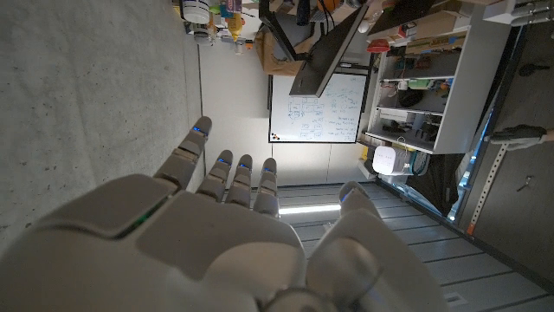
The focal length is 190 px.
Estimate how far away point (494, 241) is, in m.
1.775
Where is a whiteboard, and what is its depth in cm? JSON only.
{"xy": [308, 120], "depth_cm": 233.2}
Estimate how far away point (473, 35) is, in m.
1.536
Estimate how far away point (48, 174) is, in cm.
35.3
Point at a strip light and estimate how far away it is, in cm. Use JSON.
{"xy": [333, 207], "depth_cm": 210.5}
